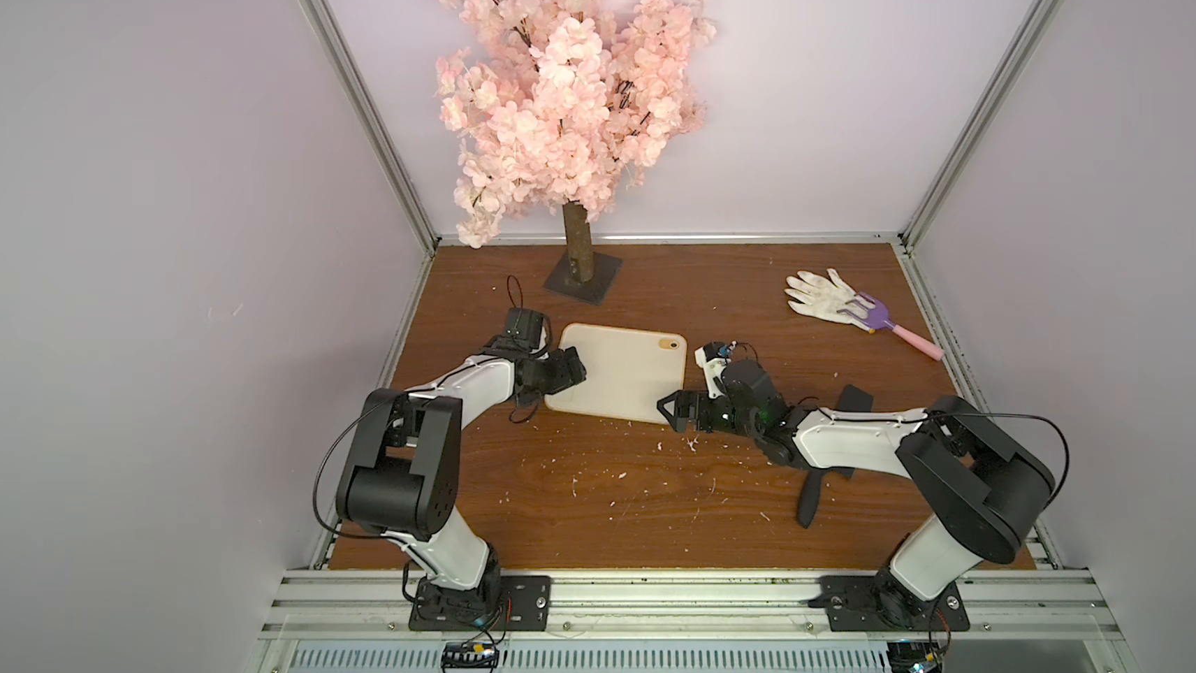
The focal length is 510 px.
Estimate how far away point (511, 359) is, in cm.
69.4
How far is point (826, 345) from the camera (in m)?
1.049
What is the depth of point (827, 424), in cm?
62.6
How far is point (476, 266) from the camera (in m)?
1.184
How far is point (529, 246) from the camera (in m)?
1.246
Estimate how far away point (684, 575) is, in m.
0.780
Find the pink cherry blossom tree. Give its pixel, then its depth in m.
(556, 133), 0.658 m
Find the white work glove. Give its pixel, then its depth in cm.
(812, 295), 112.2 cm
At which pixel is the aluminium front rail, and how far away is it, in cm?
(675, 606), 76.0 cm
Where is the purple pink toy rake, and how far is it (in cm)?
(878, 318), 106.8 cm
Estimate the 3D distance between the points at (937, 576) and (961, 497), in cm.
20.3
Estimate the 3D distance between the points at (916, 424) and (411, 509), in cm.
49.6
